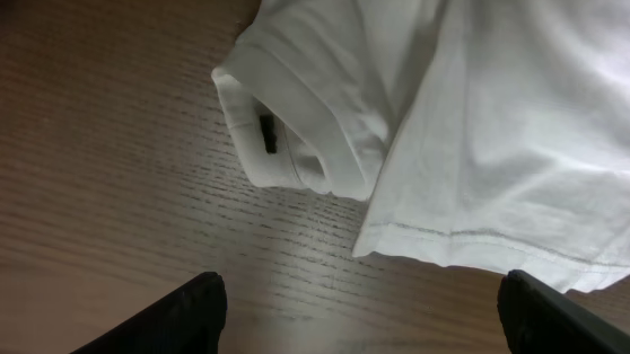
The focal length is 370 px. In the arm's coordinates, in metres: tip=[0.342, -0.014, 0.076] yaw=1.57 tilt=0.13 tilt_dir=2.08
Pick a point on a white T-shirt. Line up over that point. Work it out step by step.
White T-shirt: at (527, 65)
Going straight down, the gripper lands at: (344, 171)
Gap right in the image ≈ 0.080 m
Gap up in the image ≈ 0.046 m
Image right, in the arm's axes = (cos(yaw), sin(yaw)) = (cos(1.57), sin(1.57)) = (0.001, 1.000)
Image up, in the arm's axes = (-sin(yaw), cos(yaw)) = (-1.000, 0.001)
Move = gap right * image right + gap up * image up = 0.080 * (0.001, 1.000) + 0.046 * (-1.000, 0.001) = (-0.046, 0.080) m
Target = tip + move = (0.342, -0.014) + (-0.046, 0.080) = (0.296, 0.066) m
Distance to move = sqrt((-0.046)^2 + 0.080^2) = 0.092 m
Lined up before the move (within 0.02 m)? 0.092 >= 0.02, so no
